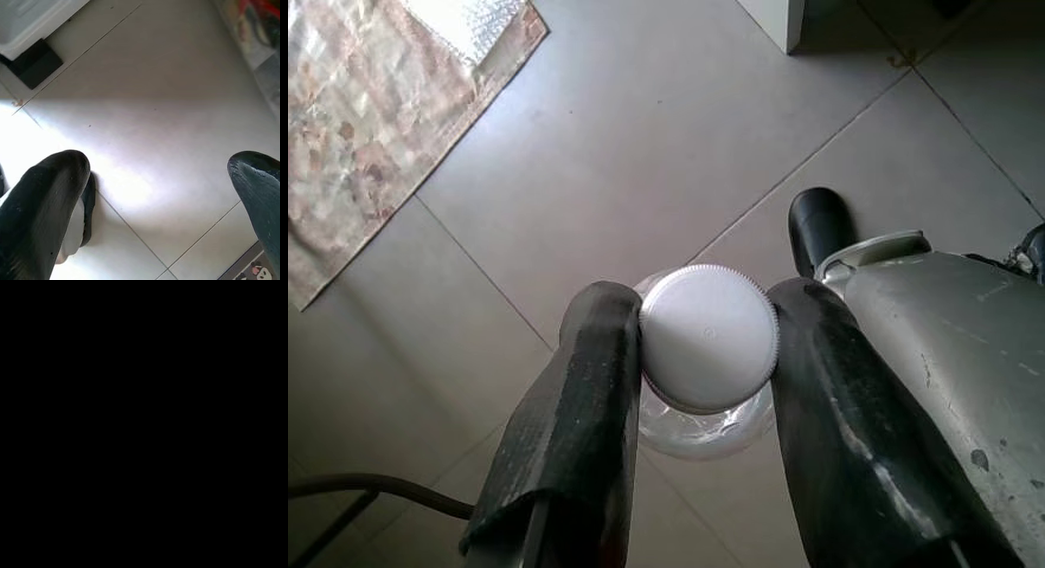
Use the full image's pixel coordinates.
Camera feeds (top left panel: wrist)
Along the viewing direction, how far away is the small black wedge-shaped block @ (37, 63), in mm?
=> 576 mm
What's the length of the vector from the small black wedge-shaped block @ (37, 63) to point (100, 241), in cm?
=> 48.3 cm
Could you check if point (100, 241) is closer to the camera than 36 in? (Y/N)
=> Y
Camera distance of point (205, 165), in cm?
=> 62.7 cm
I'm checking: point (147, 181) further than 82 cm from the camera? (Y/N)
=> N
